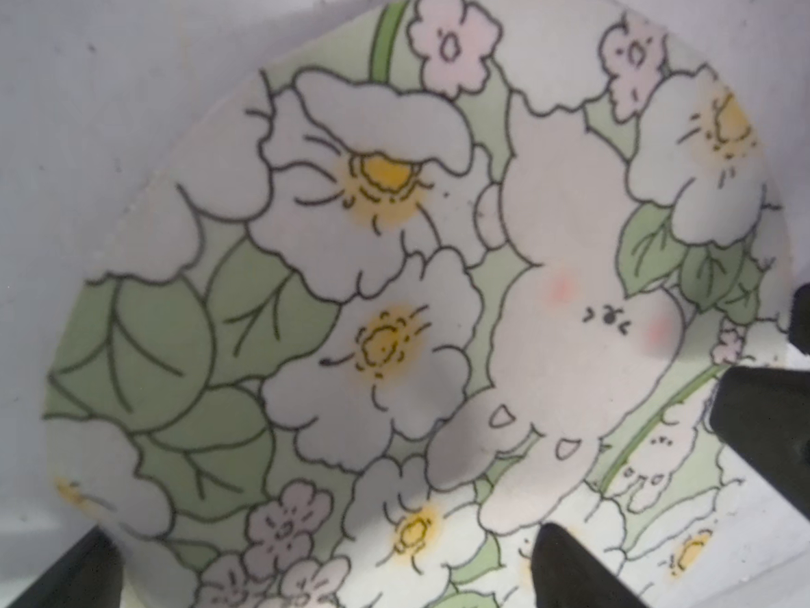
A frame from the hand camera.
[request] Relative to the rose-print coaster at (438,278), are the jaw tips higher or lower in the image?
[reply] lower
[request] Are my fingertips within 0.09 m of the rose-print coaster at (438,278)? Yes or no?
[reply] yes
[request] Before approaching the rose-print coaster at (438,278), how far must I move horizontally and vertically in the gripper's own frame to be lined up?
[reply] right by 0.019 m, then up by 0.050 m
